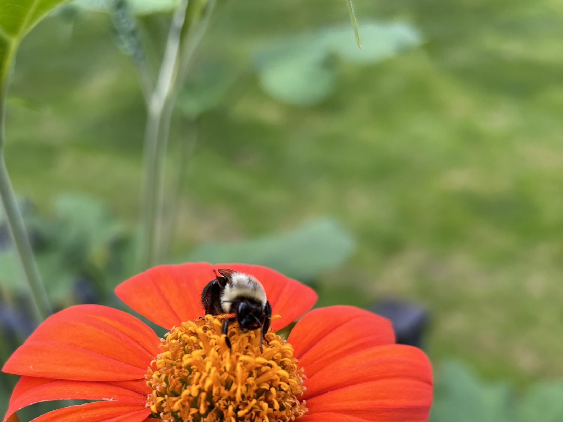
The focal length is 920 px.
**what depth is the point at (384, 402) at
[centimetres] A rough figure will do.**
16 centimetres

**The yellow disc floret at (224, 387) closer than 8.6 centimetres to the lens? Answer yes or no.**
no

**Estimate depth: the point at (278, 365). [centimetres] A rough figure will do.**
17 centimetres

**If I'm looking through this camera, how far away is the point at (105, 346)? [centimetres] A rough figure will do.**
17 centimetres

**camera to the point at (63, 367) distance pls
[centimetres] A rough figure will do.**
16 centimetres

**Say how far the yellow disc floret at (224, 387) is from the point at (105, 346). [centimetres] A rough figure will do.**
2 centimetres

